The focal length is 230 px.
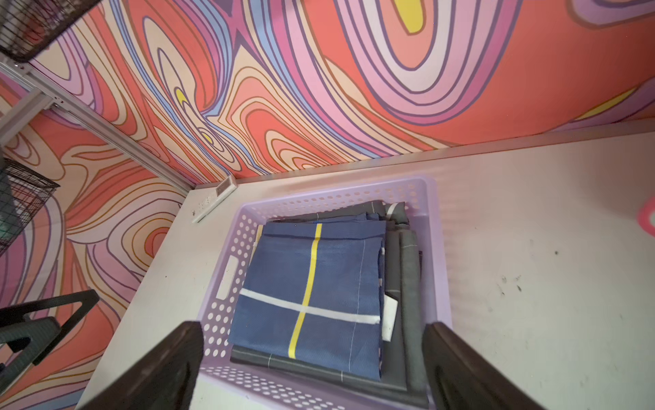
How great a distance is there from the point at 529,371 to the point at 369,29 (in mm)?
400

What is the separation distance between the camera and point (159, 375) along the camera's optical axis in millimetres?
69

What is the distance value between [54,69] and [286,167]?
0.557m

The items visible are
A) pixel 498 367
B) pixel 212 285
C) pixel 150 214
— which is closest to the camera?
pixel 498 367

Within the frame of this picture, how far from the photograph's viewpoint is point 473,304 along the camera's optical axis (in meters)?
0.271

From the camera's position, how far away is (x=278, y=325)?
1.010 ft

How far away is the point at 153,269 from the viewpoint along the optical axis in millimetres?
624

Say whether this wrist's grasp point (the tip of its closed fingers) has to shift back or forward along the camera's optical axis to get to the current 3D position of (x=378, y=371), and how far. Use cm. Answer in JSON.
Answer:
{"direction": "forward", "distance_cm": 14.2}

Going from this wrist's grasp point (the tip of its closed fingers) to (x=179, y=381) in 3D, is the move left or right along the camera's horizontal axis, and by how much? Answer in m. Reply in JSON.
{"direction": "left", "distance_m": 0.049}

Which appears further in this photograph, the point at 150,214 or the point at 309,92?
the point at 150,214

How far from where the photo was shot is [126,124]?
612 mm

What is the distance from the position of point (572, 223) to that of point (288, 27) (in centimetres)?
42.8

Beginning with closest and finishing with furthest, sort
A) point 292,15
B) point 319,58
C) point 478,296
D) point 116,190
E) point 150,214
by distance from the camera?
point 478,296, point 292,15, point 319,58, point 116,190, point 150,214

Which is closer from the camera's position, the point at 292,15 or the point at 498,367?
the point at 498,367

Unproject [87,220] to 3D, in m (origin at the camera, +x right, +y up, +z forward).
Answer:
(-0.599, -0.038, 0.596)

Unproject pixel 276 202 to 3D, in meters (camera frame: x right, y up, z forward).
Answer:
(-0.075, 0.004, 0.410)

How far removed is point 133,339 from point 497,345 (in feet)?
2.245

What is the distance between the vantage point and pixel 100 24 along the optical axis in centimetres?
40.1

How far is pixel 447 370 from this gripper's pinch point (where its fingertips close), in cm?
4.7

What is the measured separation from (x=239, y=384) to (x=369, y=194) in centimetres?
28.7

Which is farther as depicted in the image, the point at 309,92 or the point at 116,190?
the point at 116,190

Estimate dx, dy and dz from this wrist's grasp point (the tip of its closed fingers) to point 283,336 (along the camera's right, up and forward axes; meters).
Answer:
(-0.045, -0.108, 0.203)

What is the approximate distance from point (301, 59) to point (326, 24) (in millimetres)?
62

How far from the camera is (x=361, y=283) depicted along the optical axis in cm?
29.0

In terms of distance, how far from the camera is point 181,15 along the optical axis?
13.87 inches

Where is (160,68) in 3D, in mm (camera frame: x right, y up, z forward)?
(-303, 245, 441)

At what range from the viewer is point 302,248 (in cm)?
35.7
